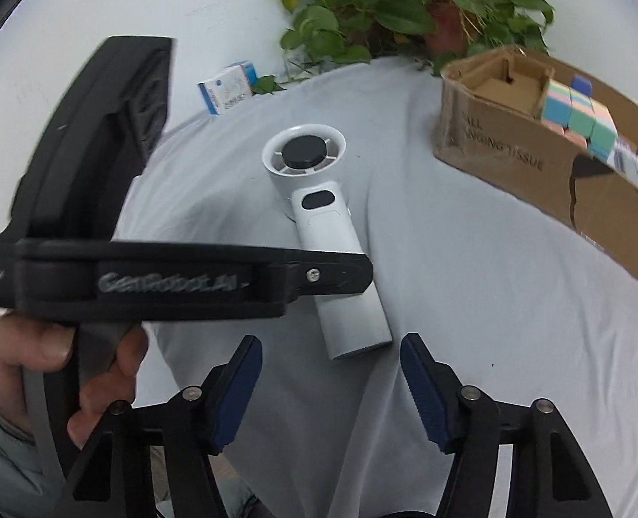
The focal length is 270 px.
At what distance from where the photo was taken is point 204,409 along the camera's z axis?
67mm

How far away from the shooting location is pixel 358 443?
12.3 centimetres

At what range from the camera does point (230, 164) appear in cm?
31.0

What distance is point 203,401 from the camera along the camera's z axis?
0.226 feet

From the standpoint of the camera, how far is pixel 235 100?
0.452 metres

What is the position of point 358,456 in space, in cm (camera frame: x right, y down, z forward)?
(2.0, 10.7, 11.8)

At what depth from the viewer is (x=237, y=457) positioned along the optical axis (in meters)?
0.131

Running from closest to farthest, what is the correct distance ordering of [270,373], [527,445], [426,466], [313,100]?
[527,445]
[426,466]
[270,373]
[313,100]

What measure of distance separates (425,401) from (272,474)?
111mm

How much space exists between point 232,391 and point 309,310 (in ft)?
0.337

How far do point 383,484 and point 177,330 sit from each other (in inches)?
7.27

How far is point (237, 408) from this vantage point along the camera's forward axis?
7.8cm

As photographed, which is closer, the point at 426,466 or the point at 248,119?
the point at 426,466

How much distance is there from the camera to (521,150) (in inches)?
6.00

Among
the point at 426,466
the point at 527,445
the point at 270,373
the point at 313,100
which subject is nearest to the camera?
the point at 527,445

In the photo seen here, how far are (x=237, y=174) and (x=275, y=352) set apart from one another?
213 mm

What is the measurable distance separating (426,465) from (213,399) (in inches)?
4.66

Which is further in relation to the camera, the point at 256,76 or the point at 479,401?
the point at 256,76

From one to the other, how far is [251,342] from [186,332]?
117 mm

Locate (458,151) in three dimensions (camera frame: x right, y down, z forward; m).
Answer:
(0.122, -0.096, 0.205)

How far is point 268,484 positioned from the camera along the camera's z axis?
0.118 meters

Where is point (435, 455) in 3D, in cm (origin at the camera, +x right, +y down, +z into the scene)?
(6.2, 10.7, 10.8)

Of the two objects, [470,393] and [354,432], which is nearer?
[470,393]
